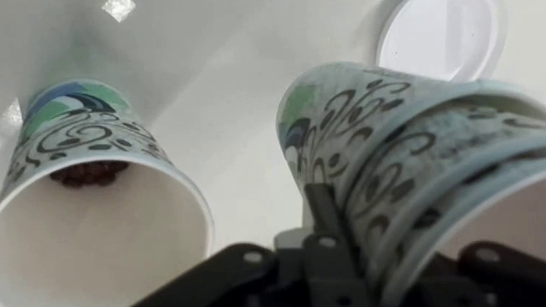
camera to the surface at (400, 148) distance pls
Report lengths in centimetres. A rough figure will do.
Close to 14 cm.

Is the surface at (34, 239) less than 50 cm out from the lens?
yes

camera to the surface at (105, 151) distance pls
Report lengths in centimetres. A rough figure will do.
Approximately 19 cm.

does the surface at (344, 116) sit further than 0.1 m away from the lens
yes

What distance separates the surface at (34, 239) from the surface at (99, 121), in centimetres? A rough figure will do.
Best guess: 7 cm.

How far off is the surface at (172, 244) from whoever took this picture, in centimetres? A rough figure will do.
23 cm.

